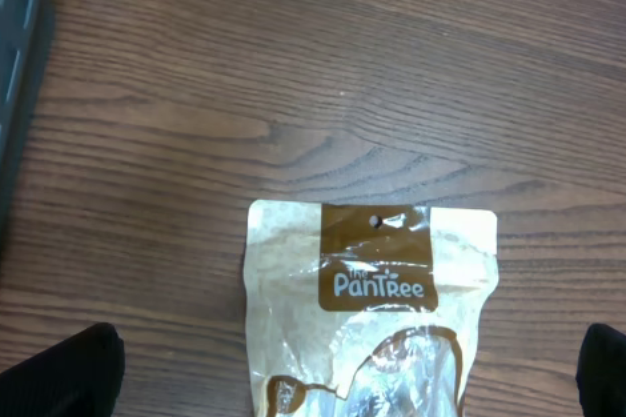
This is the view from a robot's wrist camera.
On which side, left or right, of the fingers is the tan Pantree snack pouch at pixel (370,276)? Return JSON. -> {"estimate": "right"}
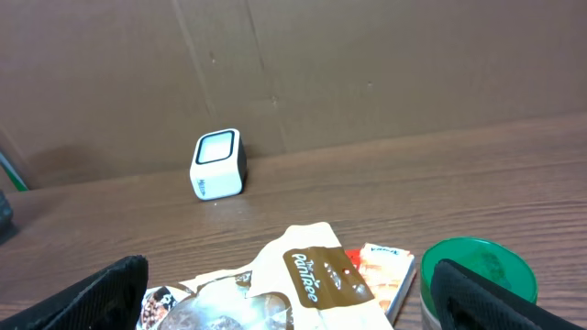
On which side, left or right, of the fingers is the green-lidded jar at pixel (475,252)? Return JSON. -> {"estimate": "right"}
